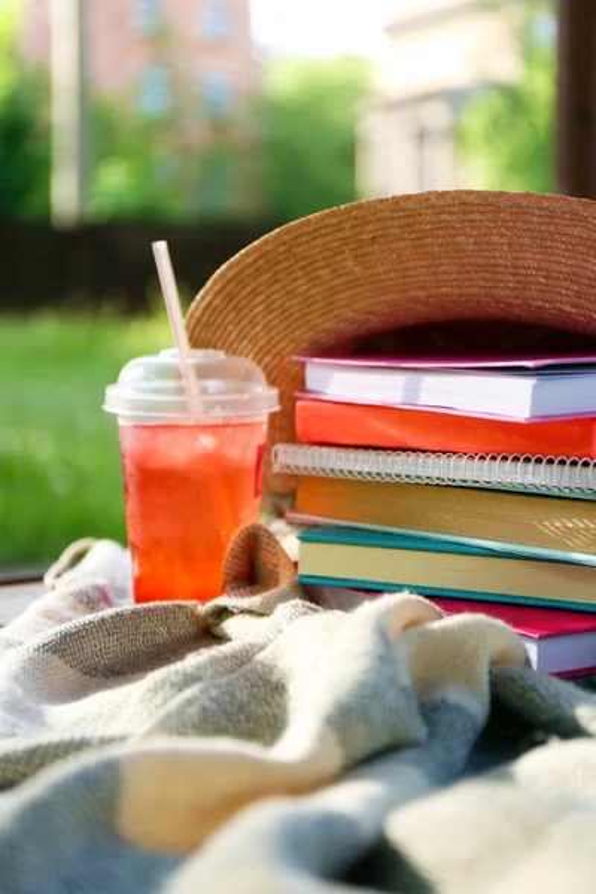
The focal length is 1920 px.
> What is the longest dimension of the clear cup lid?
about 9.5 cm
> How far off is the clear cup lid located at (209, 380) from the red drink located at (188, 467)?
about 5.2 cm
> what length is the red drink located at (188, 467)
about 14.0 cm
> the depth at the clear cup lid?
about 108.7 cm
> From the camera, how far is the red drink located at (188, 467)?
about 107.5 cm
